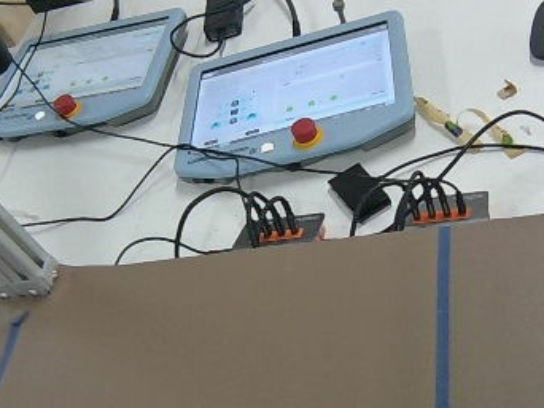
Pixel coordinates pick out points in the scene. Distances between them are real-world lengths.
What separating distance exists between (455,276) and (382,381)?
0.336 feet

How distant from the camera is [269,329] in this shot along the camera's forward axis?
1.955 ft

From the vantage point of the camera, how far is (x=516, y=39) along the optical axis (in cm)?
87.4

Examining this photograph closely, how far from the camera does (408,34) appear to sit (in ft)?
3.135

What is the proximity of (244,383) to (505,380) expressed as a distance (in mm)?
200

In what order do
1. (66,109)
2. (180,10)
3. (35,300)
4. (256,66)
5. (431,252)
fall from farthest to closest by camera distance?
(180,10) → (66,109) → (256,66) → (35,300) → (431,252)

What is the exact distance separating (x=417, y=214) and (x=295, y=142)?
204mm

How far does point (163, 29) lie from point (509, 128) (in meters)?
0.566

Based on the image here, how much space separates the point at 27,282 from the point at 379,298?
33.3cm

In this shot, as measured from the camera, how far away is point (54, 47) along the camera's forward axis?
3.973 feet

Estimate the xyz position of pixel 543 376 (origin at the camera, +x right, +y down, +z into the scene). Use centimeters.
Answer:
(18.5, 11.8, 48.3)

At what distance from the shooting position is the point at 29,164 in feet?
3.508

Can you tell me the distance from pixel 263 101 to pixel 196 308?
363 millimetres

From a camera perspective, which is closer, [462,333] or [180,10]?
[462,333]

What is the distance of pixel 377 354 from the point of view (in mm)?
543

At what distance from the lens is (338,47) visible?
942 millimetres

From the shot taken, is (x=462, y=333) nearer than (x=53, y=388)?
Yes

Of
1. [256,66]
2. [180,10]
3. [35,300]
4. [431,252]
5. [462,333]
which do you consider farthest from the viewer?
[180,10]

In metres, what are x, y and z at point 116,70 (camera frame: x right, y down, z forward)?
(-0.221, -0.190, 1.098)

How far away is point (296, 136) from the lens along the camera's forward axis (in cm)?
82.7

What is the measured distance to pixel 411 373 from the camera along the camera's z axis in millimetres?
521

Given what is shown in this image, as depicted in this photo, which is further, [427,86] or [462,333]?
[427,86]

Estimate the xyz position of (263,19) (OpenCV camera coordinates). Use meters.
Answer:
(-0.011, -0.270, 1.104)
